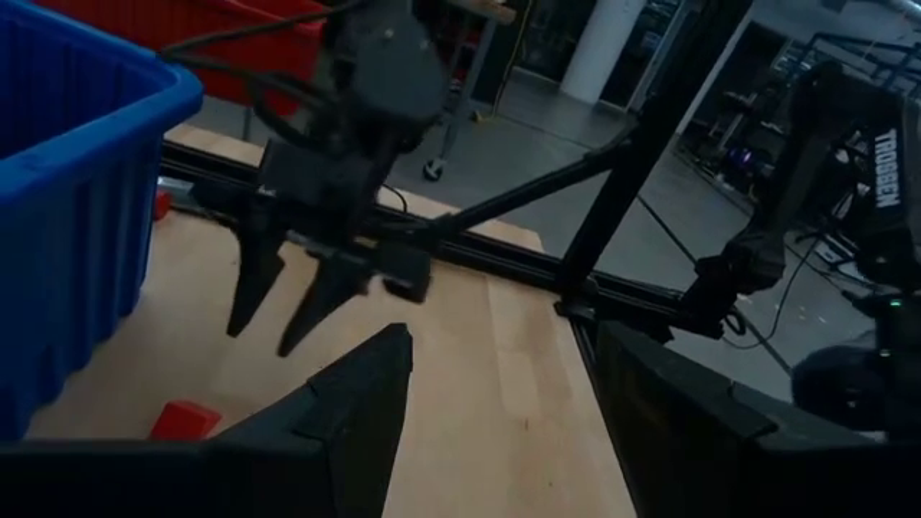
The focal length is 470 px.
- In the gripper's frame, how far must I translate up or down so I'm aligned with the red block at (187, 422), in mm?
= down by 161
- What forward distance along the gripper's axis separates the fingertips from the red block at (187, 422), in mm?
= 170
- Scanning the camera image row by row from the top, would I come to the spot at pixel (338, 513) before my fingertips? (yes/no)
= No.
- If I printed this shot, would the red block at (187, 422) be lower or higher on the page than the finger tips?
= Lower.
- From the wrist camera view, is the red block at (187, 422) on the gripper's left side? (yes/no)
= Yes.
